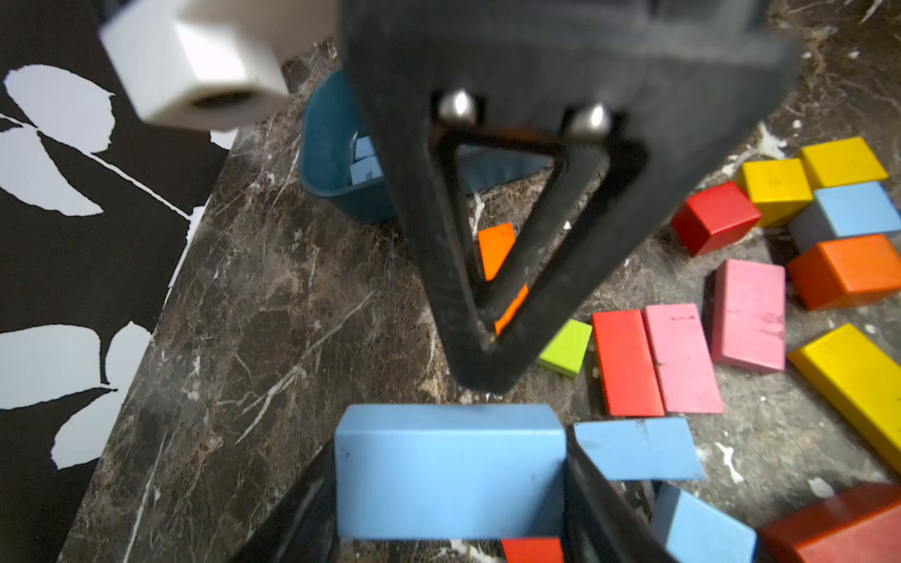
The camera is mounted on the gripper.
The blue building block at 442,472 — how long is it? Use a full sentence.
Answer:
Judging from the image, the blue building block at 442,472 is about 59 mm long.
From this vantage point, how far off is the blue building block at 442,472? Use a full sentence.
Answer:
The depth of the blue building block at 442,472 is 81 mm.
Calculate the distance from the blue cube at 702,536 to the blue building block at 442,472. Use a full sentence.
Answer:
As the crow flies, the blue cube at 702,536 to the blue building block at 442,472 is 155 mm.
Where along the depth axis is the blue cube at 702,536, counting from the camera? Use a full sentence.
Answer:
The estimated depth of the blue cube at 702,536 from the camera is 148 mm.
